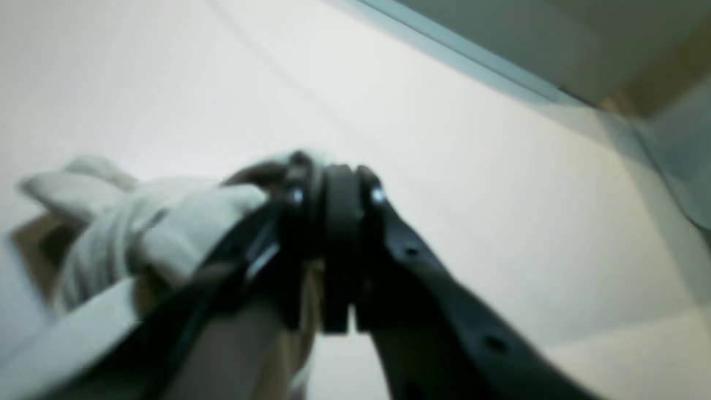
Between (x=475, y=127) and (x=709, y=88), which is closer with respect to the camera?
(x=475, y=127)

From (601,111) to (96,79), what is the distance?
2.800 feet

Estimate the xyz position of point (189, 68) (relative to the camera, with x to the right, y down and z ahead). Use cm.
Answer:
(-17.0, -13.4, 39.6)

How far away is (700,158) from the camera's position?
2.473ft

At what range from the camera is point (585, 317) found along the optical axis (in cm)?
42.0

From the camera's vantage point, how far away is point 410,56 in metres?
0.618

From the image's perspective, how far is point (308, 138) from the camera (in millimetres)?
405

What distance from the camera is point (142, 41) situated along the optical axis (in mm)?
390

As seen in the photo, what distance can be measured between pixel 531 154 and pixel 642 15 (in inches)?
13.05

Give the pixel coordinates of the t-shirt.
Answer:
[141, 232]

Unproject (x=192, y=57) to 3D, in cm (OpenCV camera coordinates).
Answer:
(-17.1, -14.9, 40.8)

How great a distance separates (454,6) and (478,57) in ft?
0.305

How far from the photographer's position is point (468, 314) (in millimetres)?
68

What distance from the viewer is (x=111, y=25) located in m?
0.385

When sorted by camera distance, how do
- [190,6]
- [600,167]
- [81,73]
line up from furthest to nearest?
[600,167]
[190,6]
[81,73]

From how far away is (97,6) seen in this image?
39.1cm

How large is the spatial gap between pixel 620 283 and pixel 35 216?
0.583 m

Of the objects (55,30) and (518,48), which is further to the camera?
(518,48)
